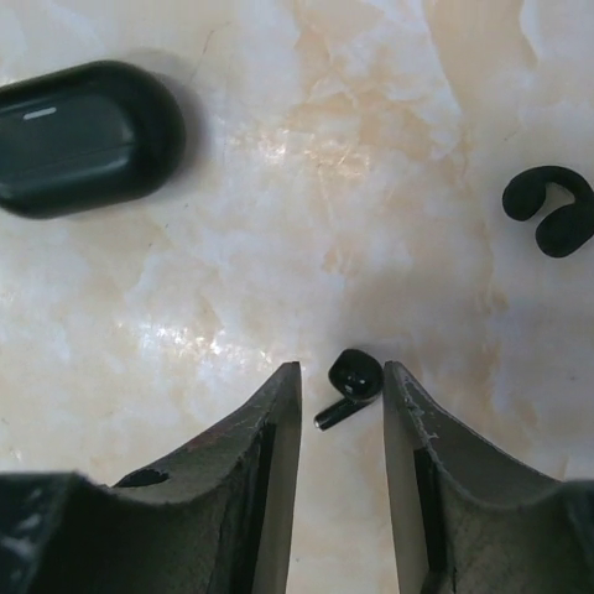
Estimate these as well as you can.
[INFO] the glossy black charging case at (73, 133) fingertip range: 101 millimeters
[INFO] forward gripper travel left to the black earbud at (566, 229): 30 millimeters
[INFO] gripper lateral delta to the black earbud at (566, 229): right: 62 millimeters
